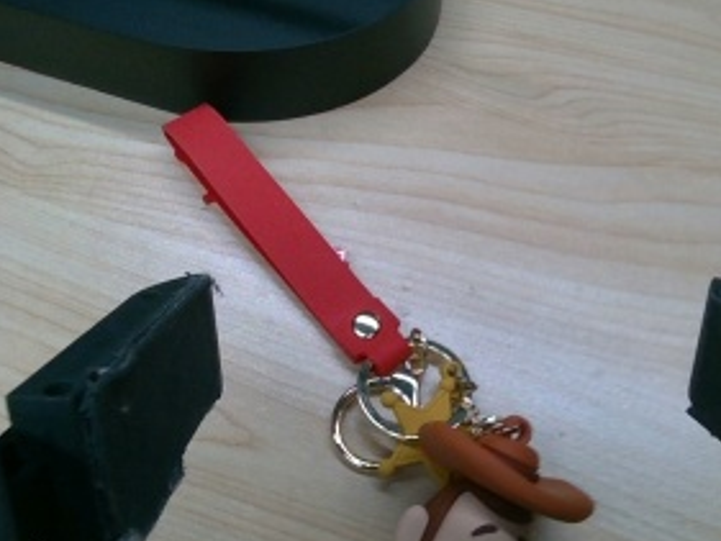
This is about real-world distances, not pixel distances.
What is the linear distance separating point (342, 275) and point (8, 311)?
0.306 feet

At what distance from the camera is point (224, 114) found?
0.196 meters

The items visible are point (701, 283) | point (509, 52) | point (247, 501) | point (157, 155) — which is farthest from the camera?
point (509, 52)

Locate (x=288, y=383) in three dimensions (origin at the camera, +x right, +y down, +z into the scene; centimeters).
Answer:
(-1.9, 3.0, 15.1)

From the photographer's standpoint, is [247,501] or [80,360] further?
[247,501]

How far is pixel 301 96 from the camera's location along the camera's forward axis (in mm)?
192

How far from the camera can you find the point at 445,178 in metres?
0.186

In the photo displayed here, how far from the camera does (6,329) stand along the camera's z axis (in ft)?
0.525

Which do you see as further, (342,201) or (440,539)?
(342,201)

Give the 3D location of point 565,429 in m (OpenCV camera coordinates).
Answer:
(0.054, 0.042, 0.143)

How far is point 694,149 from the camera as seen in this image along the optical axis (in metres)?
0.193

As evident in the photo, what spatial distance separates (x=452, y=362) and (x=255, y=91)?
0.111m

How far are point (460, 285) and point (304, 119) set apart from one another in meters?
0.084

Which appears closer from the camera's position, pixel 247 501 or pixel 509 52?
pixel 247 501

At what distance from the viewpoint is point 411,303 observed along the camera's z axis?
6.40 inches

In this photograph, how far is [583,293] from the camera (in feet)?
0.536

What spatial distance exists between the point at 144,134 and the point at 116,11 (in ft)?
0.215

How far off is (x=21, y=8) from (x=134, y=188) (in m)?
0.067

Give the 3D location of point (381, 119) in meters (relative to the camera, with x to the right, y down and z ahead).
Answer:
(0.008, -0.054, 0.200)

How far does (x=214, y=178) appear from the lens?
17.2 centimetres

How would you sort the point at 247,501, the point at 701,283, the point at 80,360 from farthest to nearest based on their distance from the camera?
the point at 701,283
the point at 247,501
the point at 80,360

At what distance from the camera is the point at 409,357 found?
0.149 m

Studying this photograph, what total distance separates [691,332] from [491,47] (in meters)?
0.133
